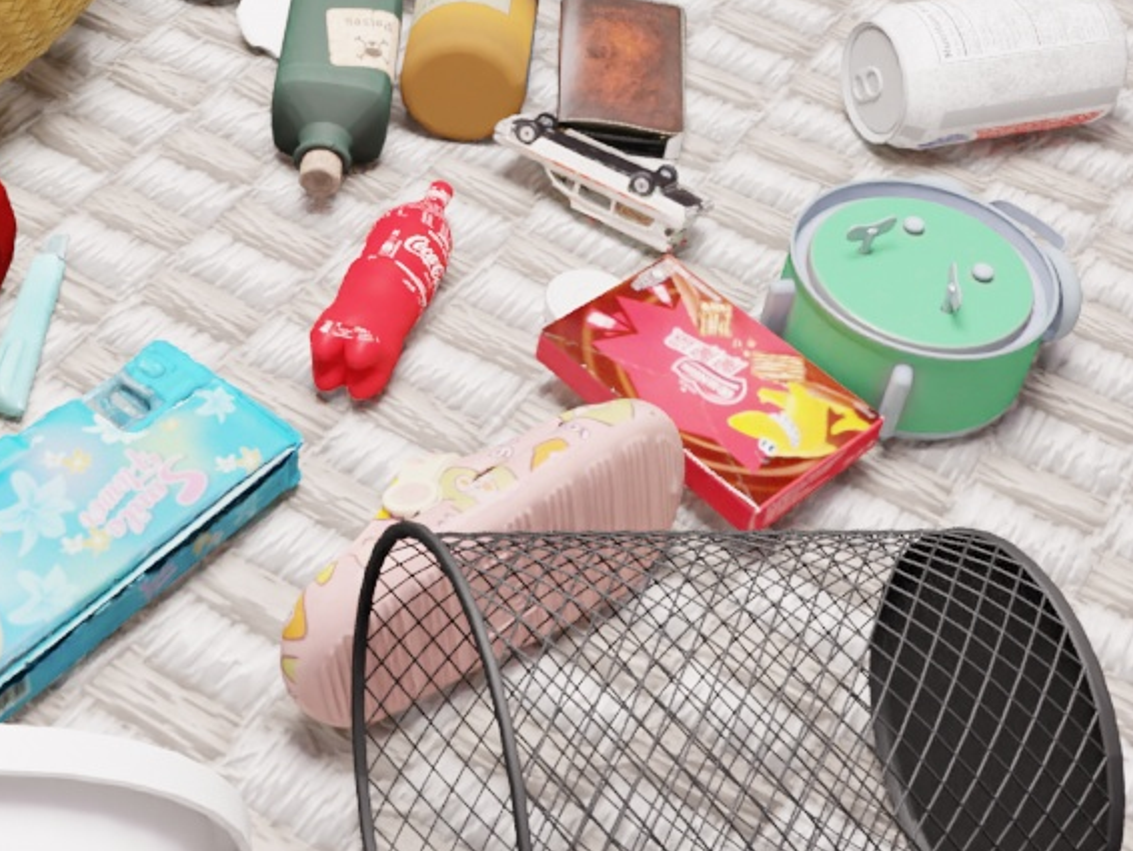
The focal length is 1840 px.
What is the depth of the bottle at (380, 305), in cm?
87.1
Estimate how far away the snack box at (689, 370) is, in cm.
82.5
